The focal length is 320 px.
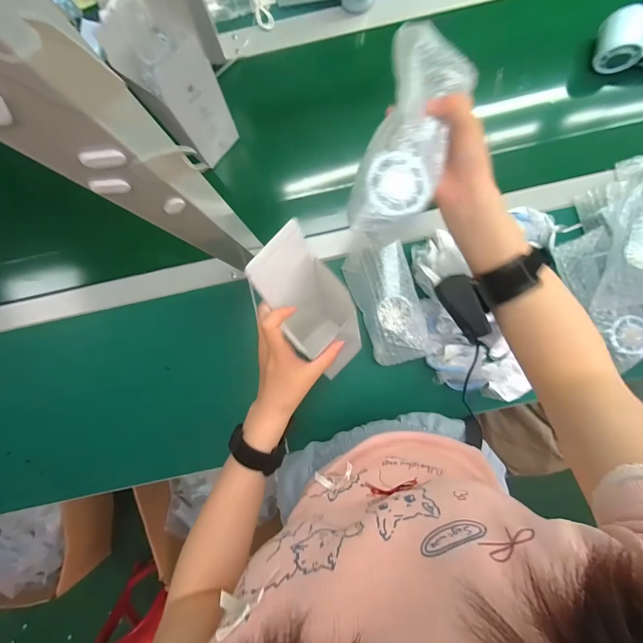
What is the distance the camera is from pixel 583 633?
0.11 metres

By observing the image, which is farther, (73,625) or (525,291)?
(73,625)

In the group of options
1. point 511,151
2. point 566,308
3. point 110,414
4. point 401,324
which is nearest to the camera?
point 566,308

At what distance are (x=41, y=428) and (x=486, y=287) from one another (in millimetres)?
723

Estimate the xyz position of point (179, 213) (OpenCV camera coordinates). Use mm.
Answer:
(-98, -75, 222)

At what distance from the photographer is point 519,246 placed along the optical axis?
0.979ft

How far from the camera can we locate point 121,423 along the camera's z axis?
1.738 feet

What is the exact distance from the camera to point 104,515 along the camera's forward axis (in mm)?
1059

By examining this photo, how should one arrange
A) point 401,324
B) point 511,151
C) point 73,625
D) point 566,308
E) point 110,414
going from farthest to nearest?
point 73,625 → point 511,151 → point 110,414 → point 401,324 → point 566,308

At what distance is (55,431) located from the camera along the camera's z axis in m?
0.56

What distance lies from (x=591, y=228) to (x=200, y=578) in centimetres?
68.4

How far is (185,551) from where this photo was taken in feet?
1.06

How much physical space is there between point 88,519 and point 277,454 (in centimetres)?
104.3

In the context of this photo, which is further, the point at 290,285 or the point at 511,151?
the point at 511,151

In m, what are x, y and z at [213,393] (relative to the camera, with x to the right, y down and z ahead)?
(-0.207, 0.139, 0.618)

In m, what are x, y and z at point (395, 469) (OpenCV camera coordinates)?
(0.070, 0.141, 0.308)

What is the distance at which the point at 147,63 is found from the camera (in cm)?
37.4

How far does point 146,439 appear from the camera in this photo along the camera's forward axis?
53.9cm

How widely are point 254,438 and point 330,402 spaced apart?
0.21 metres

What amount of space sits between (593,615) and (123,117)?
28.4 centimetres

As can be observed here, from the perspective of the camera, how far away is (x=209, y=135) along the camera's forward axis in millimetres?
466

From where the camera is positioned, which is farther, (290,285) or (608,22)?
(608,22)
